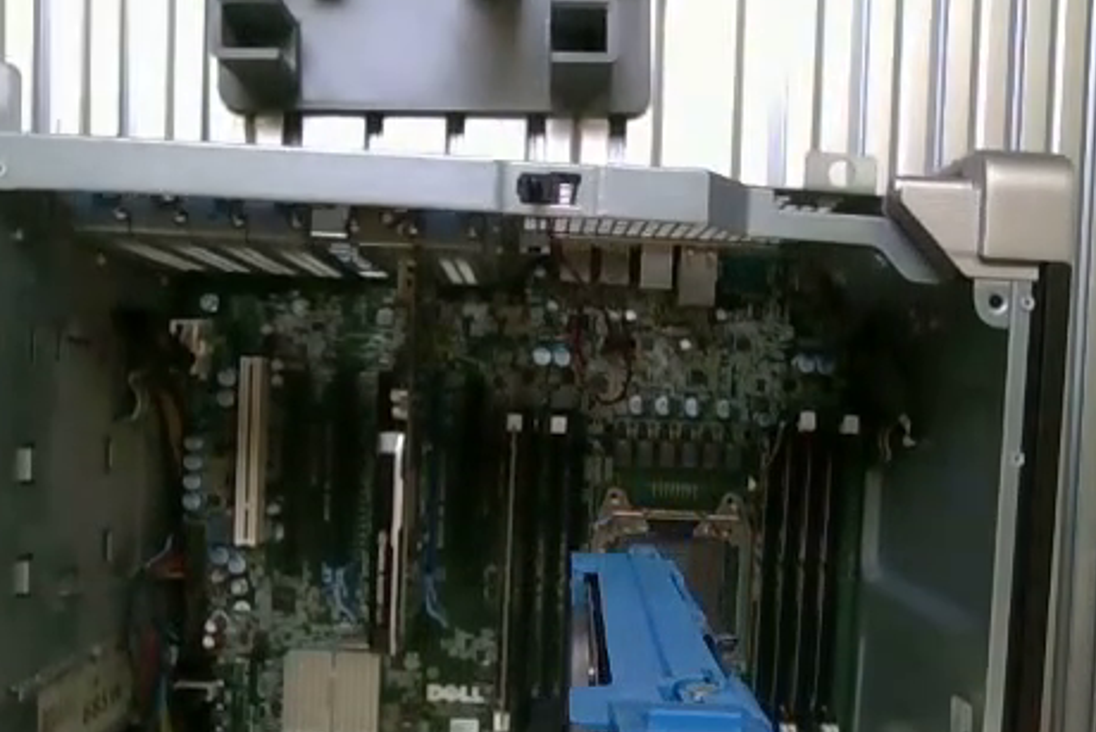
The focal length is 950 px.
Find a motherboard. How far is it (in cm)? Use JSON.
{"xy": [408, 444], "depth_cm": 38.1}
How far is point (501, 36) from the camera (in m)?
0.450
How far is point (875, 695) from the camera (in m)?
0.439
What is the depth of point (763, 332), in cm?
45.1
